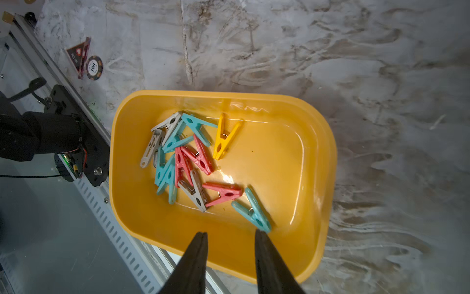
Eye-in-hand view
Operator: Using top-left origin pixel coordinates, which of the yellow clothespin seen at x=222, y=142 or the teal clothespin seen at x=255, y=215 has the maximum vertical coordinate?
(A) the teal clothespin
(B) the yellow clothespin
Robot: A
Operator: With pixel rows counted downward from the top edge, which has the smaller row number, the yellow clothespin seen at x=222, y=142 or the teal clothespin seen at x=255, y=215?
(A) the yellow clothespin
(B) the teal clothespin
Robot: A
